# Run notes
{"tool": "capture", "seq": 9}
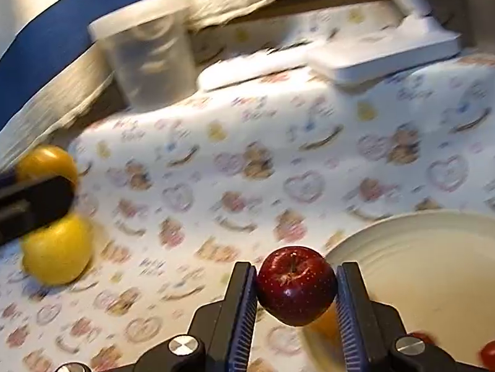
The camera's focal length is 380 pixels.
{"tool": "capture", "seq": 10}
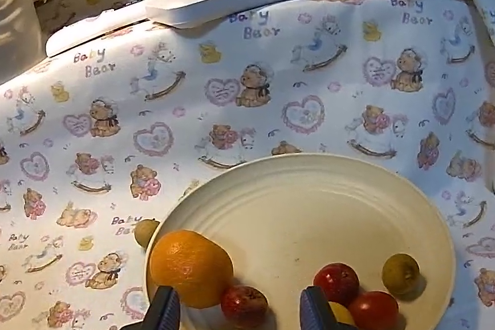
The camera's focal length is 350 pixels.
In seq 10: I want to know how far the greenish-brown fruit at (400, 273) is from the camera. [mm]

The depth is 184 mm.

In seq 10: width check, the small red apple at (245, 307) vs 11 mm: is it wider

yes

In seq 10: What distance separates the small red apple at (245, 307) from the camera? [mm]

Somewhere near 184 mm.

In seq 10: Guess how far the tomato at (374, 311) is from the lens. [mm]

The tomato at (374, 311) sits about 169 mm away.

